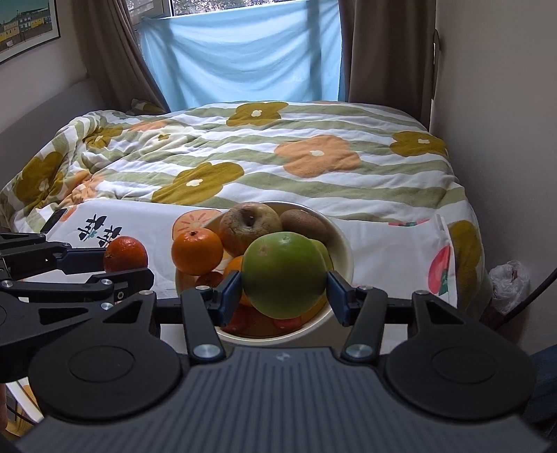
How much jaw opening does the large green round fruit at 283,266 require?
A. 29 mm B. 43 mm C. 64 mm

B

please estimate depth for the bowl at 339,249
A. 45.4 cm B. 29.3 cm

B

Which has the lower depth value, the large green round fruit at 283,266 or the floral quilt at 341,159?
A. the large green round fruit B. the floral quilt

A

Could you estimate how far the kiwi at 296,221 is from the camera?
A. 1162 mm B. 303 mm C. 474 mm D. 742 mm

B

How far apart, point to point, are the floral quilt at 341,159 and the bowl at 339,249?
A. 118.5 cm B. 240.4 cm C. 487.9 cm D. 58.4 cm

D

